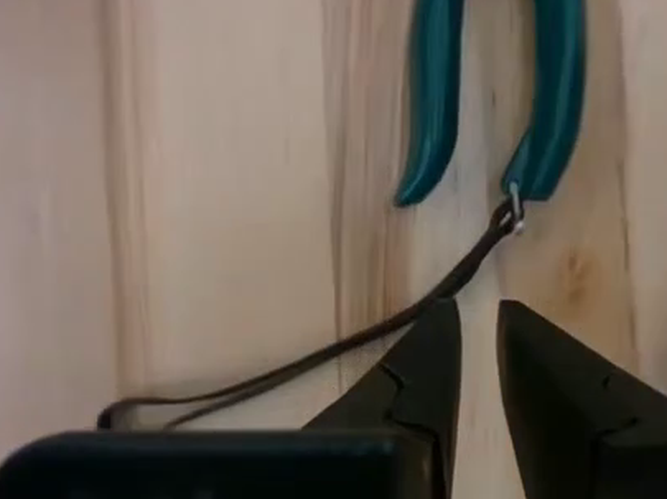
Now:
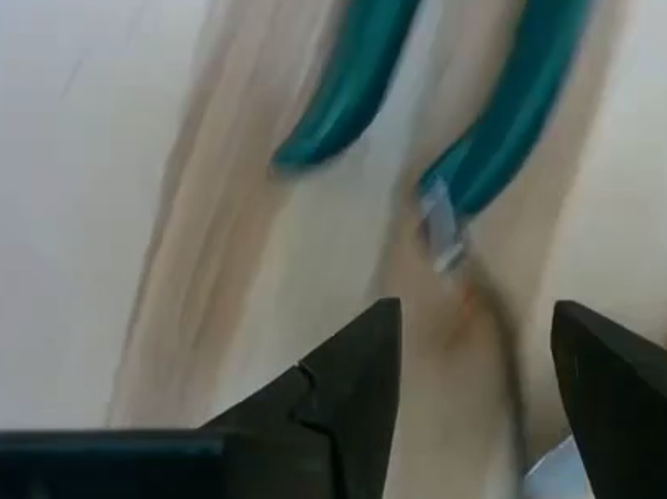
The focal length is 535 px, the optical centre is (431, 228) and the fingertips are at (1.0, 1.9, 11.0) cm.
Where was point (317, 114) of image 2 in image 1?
[412, 170]
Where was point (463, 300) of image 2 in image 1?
[569, 264]
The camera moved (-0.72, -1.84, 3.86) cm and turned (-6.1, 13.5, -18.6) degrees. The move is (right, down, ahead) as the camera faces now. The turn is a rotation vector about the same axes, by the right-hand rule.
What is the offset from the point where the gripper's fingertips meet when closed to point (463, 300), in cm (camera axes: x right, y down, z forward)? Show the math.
In image 1: (569, 264)
Lens distortion: small
Without the rotation = (569, 264) rotated by (6.1, -13.5, 18.6) degrees = (433, 228)
Parallax in y = 228 - 300 = -72 px
Pixels from centre = 228 - 228 = 0 px
Depth = (focal length * move down - pixels from centre * move ahead) / parallax = (535 * (-1.84) - 0 * 3.86) / (-72) = (-984.4 - 0) / (-72) = -984.4 / (-72) = 13.7 cm
Right of the camera = (x - centre x) * depth / focal length = (463 - 431) * 13.7 / 535 = 0.8 cm
Down from the camera = (y - centre y) * depth / focal length = (300 - 228) * 13.7 / 535 = 1.8 cm
From the fingertips = (right, down, depth) - fingertips = (0.8, 1.8, 13.7) - (1.0, 1.9, 11.0) = (-0.2, -0.1, 2.7) cm
Would the fingertips close on that exact spot? no
